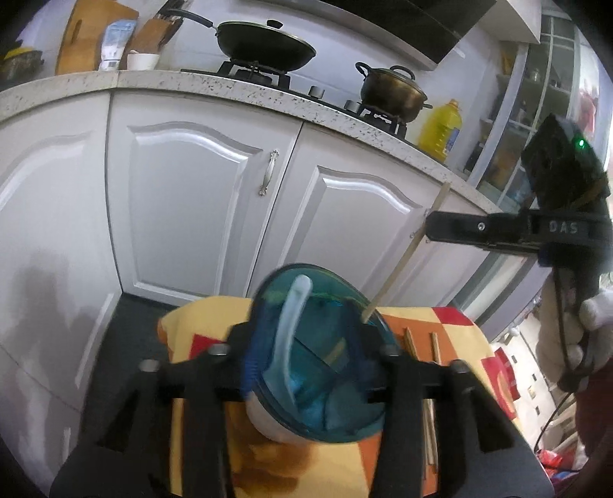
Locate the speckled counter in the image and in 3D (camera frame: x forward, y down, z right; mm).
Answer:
[192,82], at (329, -319, -212)

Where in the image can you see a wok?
(264, 46)

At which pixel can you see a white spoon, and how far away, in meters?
[287, 325], 0.143 meters

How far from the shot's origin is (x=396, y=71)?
0.63 m

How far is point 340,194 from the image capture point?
55.1cm

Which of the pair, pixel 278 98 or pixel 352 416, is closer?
pixel 352 416

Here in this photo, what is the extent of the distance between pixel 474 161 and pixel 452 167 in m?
0.15

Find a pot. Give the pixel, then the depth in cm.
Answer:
[391, 92], 59.3 cm

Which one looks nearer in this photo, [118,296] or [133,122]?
[133,122]

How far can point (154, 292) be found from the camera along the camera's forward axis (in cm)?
67.0

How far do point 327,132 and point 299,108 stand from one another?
0.09m

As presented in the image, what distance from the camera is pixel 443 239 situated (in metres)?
0.14

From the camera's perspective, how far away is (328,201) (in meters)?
0.56

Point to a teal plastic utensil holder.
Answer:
(326, 398)

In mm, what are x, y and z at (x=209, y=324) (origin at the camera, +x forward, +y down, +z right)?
(254, 88, -111)

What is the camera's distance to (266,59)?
502 mm

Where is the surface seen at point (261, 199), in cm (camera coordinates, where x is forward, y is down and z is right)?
(53.5, -11.8, -9.7)

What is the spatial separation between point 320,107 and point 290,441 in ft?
1.68

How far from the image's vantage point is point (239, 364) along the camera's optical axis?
0.245 ft

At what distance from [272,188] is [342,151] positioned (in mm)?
177

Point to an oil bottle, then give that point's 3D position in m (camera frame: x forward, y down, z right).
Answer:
(441, 130), at (0.869, -0.564, 0.648)

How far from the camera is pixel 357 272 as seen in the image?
28.56 inches

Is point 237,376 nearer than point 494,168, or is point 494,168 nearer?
point 237,376
